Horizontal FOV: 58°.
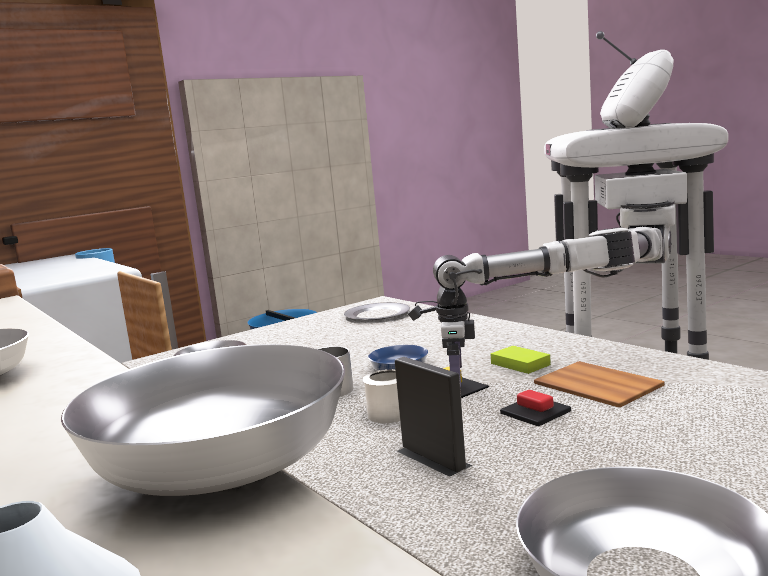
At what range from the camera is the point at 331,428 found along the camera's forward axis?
1.39 metres

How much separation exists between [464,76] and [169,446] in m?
5.24

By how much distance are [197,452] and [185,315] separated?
3.60m

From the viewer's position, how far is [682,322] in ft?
14.73

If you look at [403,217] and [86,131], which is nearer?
[86,131]

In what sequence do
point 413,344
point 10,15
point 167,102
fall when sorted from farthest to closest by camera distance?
point 167,102, point 10,15, point 413,344

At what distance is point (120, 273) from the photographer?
8.291 feet

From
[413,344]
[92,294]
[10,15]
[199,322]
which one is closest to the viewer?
[413,344]

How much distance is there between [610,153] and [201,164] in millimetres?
2970

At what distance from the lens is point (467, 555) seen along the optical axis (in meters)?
0.92

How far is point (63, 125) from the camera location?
141.99 inches

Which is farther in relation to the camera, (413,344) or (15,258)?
(15,258)

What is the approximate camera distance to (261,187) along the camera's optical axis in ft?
14.54

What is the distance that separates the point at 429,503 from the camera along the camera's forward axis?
1.06 metres

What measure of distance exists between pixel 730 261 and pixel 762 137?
110.6 centimetres

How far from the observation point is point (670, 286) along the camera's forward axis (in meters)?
2.18

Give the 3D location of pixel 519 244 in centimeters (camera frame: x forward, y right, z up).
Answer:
(607.9, 119.7, 38.4)

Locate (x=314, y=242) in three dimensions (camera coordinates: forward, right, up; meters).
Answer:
(4.714, -0.476, 0.312)

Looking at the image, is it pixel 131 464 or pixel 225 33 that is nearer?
pixel 131 464

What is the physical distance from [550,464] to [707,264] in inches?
222.32

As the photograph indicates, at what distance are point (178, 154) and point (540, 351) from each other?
309.5 centimetres

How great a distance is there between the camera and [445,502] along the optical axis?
3.489 ft

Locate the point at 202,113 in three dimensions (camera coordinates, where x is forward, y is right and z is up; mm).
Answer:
(4147, -1094, 1052)
